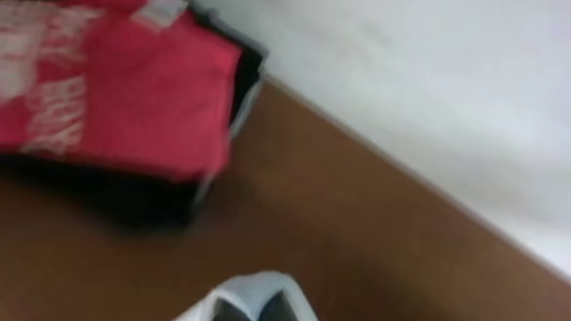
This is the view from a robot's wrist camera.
more distant of pixel column 123, row 115 / pixel column 487, row 270 ... pixel column 487, row 270
pixel column 347, row 306 z distance from camera (meters) ... 0.558
pixel column 332, row 285 z distance from camera (meters) ... 0.561
farther one between pixel column 568, row 194 and pixel column 541, row 282 ... pixel column 541, row 282
camera-to-pixel column 368, row 118 distance (meters) ... 0.605
